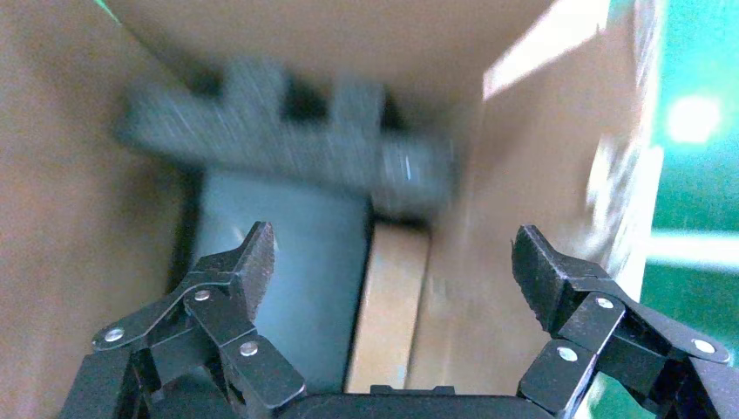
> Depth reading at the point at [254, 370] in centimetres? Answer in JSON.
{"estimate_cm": 7.6}
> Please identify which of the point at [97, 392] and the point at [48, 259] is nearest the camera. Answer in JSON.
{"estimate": "point at [97, 392]"}
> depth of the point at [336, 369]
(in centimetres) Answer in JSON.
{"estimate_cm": 34.4}
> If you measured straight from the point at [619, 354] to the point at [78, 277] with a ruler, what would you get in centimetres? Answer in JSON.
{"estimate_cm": 31.4}
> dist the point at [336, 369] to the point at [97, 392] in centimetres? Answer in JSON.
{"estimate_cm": 29.2}
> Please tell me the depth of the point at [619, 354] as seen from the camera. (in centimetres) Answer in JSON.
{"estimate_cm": 9.5}
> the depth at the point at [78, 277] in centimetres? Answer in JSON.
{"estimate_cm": 26.1}
